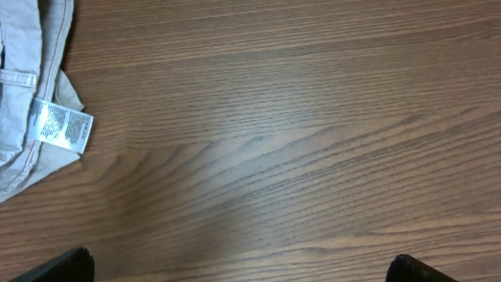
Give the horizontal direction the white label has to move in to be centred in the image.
right
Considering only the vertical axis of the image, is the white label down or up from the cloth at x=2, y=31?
down
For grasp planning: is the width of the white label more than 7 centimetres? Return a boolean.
false
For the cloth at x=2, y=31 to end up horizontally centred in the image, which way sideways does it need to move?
right
